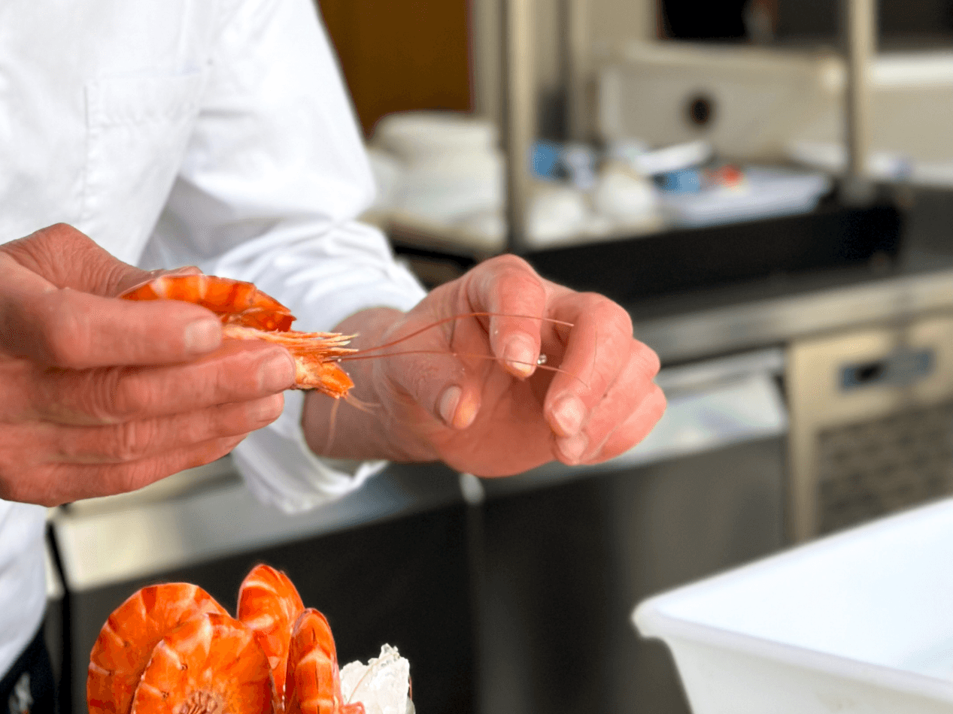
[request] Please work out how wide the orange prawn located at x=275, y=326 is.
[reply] about 3.0 centimetres
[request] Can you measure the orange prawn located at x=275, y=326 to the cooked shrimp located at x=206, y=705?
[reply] about 15.3 centimetres
